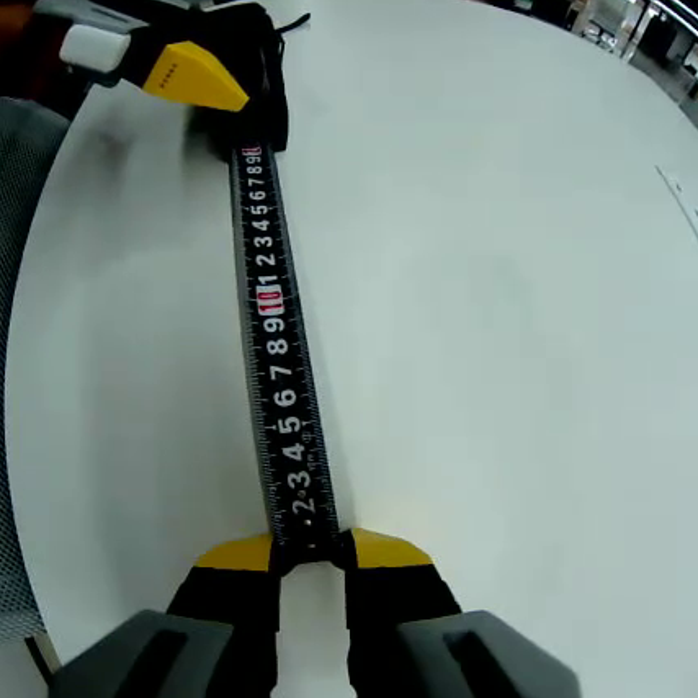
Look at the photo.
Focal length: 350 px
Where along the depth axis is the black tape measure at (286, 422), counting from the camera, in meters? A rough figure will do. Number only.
0.12
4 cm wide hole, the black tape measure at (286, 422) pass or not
Yes
